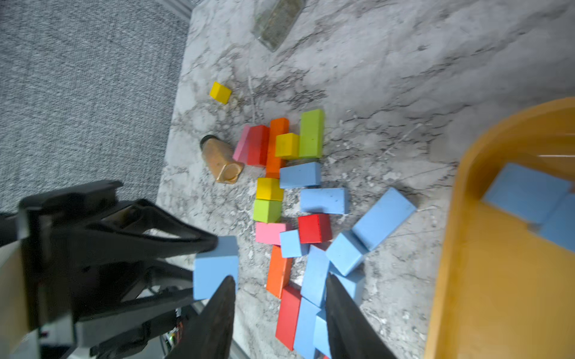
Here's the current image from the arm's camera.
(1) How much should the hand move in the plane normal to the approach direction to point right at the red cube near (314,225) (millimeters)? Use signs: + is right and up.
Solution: +39, -69
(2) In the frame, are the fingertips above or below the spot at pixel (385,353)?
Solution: above
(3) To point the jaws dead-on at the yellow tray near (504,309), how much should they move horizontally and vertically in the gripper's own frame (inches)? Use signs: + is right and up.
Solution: +6.6, -2.5
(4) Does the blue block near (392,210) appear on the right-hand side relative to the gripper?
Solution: yes
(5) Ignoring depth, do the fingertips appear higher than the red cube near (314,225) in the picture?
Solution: no
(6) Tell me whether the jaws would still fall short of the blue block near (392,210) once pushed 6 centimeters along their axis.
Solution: yes
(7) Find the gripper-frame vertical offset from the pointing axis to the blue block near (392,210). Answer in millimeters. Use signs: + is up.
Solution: -31
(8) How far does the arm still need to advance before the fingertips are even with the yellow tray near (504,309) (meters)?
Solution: 0.031
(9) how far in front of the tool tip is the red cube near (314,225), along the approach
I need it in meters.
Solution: 0.127
